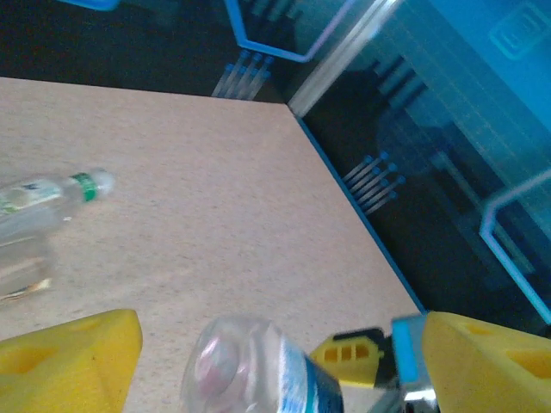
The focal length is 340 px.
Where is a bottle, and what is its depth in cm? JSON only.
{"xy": [37, 204], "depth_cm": 37.8}
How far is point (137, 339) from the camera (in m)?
0.092
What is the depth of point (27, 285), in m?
0.347
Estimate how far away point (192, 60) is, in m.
0.662
